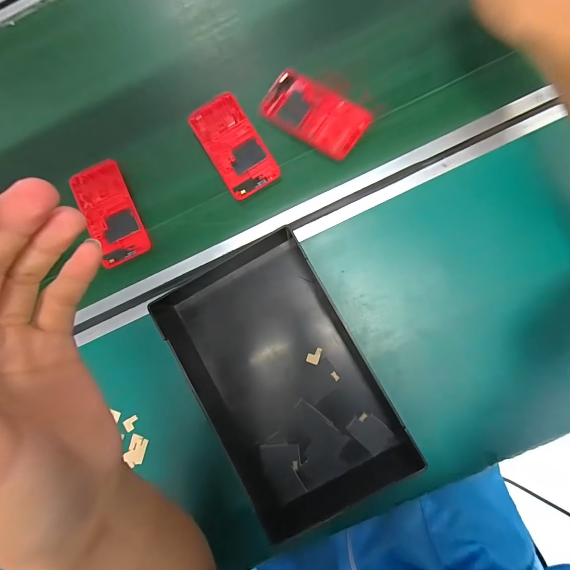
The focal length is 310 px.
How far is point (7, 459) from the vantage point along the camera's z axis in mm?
99

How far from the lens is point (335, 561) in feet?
1.16

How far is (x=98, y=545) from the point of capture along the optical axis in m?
0.15

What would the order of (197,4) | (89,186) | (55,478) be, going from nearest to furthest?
(55,478)
(89,186)
(197,4)

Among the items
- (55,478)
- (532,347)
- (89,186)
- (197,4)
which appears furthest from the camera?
(197,4)

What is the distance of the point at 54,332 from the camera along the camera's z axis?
16.9cm

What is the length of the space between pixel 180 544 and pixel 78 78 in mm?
634

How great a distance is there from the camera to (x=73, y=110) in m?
0.49

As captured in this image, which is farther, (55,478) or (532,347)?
(532,347)

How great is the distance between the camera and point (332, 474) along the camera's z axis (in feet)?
1.06

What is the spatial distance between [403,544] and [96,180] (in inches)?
21.45

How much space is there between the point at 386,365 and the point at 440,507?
186mm

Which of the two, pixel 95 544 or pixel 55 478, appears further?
pixel 95 544

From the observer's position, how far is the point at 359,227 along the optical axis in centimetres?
35.4

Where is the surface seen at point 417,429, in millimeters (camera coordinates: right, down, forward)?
(140, 152, 325)

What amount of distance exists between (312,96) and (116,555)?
0.43 metres

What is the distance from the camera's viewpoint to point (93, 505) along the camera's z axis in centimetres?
14.4

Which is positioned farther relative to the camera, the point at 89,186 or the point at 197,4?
the point at 197,4

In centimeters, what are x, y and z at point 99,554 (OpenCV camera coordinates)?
(-9.5, 13.8, 15.7)

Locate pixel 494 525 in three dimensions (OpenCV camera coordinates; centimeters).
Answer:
(22.9, 26.3, 33.6)

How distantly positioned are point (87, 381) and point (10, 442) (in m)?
0.07

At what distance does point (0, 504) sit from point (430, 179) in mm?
404

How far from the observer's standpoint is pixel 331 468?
324mm
